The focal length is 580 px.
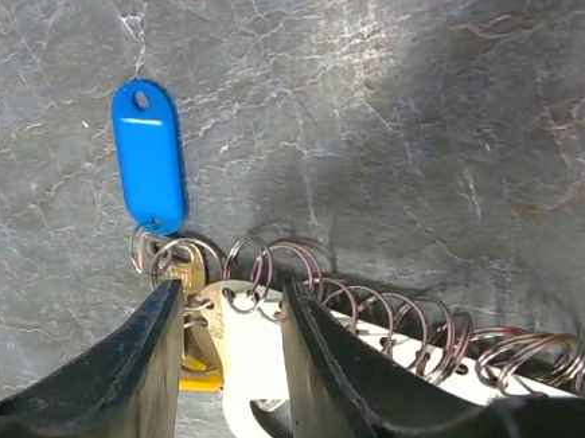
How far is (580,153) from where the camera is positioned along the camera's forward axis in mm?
129

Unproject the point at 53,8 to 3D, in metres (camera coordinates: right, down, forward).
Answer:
(-0.071, -0.062, 0.165)

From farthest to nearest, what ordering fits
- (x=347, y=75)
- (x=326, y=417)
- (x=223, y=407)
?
(x=223, y=407) → (x=347, y=75) → (x=326, y=417)

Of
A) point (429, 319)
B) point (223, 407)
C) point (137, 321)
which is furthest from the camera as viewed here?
point (223, 407)

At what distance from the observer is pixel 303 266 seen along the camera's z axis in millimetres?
171

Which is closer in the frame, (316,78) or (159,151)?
(316,78)

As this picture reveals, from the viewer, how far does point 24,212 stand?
0.21 m

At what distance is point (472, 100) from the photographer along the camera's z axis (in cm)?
13.3

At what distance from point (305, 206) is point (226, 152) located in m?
0.03

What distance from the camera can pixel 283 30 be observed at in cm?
14.2

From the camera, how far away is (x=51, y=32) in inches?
6.67

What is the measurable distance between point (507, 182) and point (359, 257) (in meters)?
0.04

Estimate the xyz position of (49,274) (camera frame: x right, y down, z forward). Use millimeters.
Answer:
(-96, 22, 220)

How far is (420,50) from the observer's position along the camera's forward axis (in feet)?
0.43

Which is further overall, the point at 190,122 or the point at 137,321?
the point at 190,122

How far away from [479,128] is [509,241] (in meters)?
0.03

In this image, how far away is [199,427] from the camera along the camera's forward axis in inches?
8.77

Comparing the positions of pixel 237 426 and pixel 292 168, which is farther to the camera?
pixel 237 426

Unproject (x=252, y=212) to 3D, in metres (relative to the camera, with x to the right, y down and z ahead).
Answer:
(-0.012, -0.002, 0.169)

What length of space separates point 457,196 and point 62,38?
0.12 metres

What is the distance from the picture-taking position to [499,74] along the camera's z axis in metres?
0.13

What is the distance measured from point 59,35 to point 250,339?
0.11m

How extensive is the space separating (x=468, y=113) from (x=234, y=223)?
73mm
